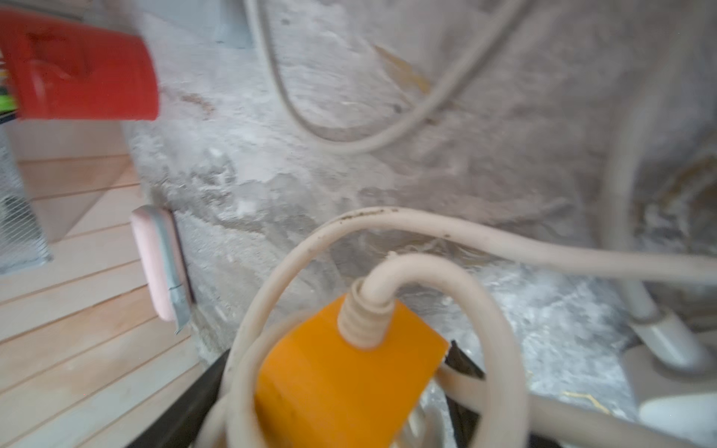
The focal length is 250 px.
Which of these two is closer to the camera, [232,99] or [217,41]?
[217,41]

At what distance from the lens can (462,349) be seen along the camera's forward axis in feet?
0.479

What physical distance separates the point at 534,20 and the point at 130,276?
0.643 metres

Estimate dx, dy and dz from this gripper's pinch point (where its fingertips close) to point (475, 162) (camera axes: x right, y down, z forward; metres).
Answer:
(0.061, -0.076, 0.022)

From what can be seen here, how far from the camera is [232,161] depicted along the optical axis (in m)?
0.242

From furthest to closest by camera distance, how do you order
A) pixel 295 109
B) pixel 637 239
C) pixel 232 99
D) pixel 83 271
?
pixel 83 271 → pixel 232 99 → pixel 295 109 → pixel 637 239

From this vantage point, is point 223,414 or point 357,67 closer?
point 223,414

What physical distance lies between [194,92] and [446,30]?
0.243 meters

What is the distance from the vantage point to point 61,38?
0.242 metres

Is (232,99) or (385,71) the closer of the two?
(385,71)

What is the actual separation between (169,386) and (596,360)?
0.686 meters

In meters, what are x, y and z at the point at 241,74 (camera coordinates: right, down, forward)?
(-0.082, -0.109, 0.200)

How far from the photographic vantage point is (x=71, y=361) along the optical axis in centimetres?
41.9

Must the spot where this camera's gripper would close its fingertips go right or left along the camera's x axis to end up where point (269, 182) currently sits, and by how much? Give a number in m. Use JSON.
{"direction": "left", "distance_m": 0.065}

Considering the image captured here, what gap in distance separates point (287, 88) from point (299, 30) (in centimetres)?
3.3

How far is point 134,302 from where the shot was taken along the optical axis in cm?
48.6

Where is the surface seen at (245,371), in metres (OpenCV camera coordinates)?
(-0.027, 0.038, 0.068)

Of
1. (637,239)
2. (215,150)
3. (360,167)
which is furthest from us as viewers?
(215,150)

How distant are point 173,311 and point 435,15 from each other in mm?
472

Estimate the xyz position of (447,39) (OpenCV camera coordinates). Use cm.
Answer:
(4.6, -7.5, 11.1)

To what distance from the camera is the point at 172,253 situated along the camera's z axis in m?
0.380

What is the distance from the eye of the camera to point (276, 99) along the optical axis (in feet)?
0.604

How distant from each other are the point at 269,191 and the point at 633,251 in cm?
21.6

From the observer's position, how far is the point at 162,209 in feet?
1.270

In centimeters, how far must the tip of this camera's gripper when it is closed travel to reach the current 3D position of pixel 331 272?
10.4

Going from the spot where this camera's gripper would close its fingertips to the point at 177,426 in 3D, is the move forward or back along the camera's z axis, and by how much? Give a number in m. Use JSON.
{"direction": "back", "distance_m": 0.033}

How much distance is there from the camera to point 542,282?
0.113m
